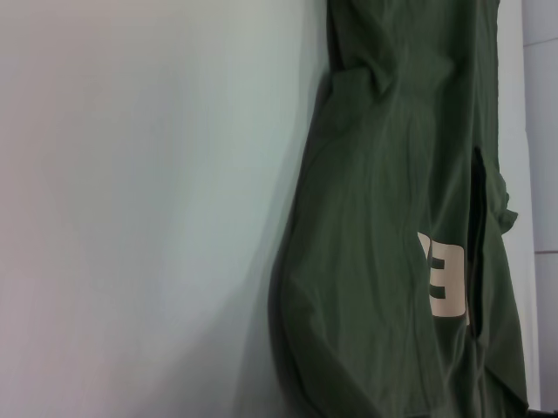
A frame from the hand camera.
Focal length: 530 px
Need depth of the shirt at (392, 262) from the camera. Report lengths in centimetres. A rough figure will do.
Maybe 30 centimetres.

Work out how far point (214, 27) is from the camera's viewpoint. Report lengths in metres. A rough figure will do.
0.19 metres or so.

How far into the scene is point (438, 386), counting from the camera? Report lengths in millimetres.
It's roughly 323 millimetres from the lens.

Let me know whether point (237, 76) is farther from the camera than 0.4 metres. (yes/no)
no

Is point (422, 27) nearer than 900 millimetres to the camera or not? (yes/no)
yes

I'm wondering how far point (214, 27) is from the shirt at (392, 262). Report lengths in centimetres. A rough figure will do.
approx 17 centimetres

